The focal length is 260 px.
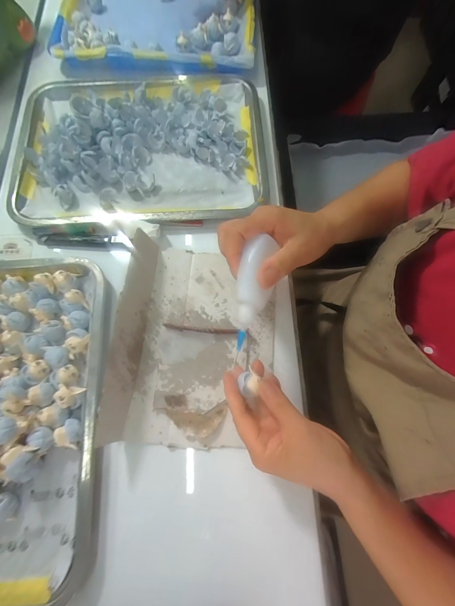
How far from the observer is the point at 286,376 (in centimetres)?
29.6

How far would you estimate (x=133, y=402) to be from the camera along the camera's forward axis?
0.934ft

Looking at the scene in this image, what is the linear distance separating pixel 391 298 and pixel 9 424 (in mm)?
357

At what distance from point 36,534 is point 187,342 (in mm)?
238

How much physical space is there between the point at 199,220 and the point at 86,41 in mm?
385

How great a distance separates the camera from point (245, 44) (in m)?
0.441

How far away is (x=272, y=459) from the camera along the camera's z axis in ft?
0.702

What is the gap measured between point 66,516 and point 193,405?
16.4 centimetres

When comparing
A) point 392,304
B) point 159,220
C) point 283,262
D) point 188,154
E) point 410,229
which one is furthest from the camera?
point 188,154

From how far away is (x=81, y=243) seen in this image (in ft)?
1.175

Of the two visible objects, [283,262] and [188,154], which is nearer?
[283,262]

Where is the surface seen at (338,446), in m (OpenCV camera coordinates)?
(0.093, 0.121, 0.212)

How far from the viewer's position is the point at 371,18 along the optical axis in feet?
2.573

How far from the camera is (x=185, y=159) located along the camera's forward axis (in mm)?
399

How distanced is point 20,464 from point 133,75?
0.578m

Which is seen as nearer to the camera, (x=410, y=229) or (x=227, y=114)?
(x=410, y=229)

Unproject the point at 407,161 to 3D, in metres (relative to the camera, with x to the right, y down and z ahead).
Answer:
(0.224, -0.175, 0.335)

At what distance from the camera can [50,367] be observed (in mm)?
288

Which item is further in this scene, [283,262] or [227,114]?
[227,114]

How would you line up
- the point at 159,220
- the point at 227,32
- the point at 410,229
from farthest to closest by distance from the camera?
the point at 227,32, the point at 159,220, the point at 410,229

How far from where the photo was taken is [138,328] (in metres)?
0.298

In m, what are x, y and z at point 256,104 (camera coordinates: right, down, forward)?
(0.044, -0.305, 0.424)

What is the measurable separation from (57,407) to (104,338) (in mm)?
84
